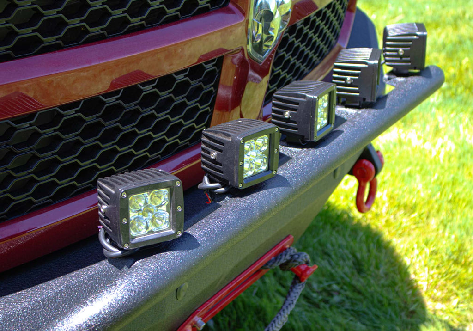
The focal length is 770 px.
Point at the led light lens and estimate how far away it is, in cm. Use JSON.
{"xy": [149, 212], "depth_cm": 92.0}
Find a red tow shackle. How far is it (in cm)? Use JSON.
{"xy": [365, 179], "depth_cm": 143.5}
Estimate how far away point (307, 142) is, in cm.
118.2
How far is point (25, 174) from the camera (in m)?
0.931
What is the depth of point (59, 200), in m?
0.980
